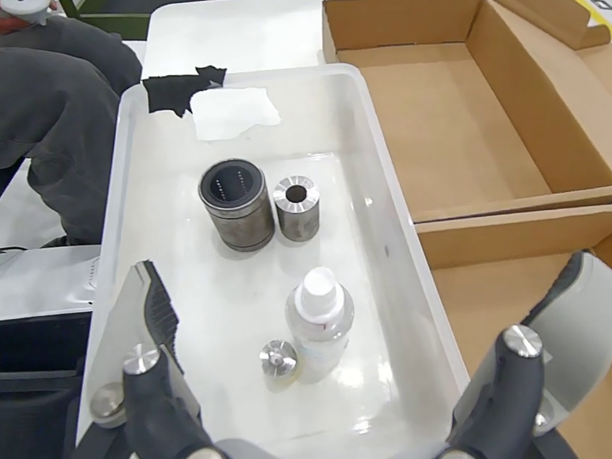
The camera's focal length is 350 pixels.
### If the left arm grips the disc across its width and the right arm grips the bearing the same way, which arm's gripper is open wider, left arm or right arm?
Right arm

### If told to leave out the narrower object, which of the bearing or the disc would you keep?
The bearing

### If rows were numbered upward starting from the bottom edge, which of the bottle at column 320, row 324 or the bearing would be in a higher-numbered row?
The bearing

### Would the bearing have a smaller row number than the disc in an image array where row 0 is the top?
Yes

